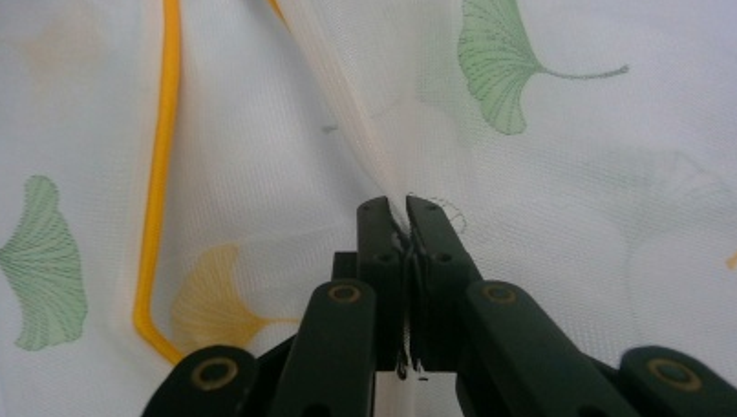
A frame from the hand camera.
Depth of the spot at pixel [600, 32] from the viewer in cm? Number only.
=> 12.7
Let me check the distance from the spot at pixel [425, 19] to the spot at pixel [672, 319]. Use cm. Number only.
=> 12.0
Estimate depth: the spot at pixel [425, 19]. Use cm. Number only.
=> 13.2
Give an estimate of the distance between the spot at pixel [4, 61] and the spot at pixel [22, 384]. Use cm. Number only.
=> 11.2
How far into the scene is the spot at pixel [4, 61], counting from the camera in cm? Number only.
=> 13.8
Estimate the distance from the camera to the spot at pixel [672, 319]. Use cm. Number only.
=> 11.8
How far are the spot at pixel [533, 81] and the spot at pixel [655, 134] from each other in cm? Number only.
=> 4.1
